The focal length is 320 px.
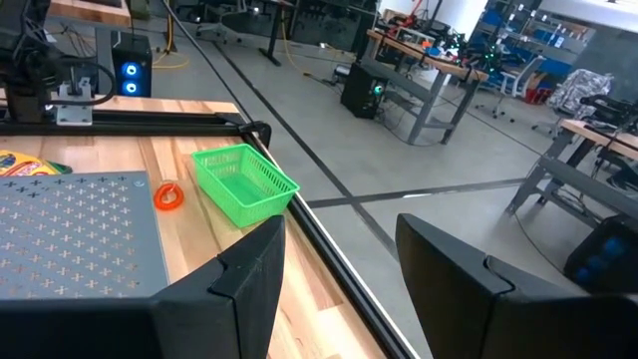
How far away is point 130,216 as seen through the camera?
0.908 feet

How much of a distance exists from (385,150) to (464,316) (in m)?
3.074

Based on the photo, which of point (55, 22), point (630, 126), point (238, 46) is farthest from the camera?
point (238, 46)

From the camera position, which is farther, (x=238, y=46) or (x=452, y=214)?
(x=238, y=46)

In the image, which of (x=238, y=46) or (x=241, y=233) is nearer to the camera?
(x=241, y=233)

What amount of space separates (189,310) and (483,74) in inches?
146.15

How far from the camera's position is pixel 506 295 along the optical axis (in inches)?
2.30

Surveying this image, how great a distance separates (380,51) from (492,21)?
2.081 meters

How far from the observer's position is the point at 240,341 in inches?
2.43

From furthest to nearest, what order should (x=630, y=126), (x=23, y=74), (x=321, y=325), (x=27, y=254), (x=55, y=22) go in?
(x=630, y=126) > (x=55, y=22) > (x=23, y=74) > (x=321, y=325) > (x=27, y=254)

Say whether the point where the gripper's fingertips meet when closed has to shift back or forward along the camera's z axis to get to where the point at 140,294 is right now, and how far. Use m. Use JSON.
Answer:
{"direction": "forward", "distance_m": 0.114}

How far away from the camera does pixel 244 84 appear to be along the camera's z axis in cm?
352.4

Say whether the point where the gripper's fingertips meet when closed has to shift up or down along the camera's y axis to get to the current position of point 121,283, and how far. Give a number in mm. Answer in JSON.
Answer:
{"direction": "down", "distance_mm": 57}

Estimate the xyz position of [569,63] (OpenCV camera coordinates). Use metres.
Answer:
(3.906, -1.748, 4.962)

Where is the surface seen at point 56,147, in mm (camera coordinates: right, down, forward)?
(-434, -49, 533)

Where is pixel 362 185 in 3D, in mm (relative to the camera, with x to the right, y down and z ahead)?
(331, 70, 2398)

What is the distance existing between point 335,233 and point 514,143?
147.77 inches

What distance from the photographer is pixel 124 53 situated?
1820 millimetres

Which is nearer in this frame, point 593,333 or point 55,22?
point 593,333

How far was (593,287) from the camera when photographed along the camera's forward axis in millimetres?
2183

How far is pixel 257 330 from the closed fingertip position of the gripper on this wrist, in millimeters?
47

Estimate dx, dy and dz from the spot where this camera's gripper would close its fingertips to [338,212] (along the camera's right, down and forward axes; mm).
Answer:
(121, 210, 1931)

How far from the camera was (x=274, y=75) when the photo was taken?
409.5 cm

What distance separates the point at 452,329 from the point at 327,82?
4.565 meters

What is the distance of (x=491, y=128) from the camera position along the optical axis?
15.505 feet

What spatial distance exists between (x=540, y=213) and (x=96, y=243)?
11.128 ft

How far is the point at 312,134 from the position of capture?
2929 millimetres
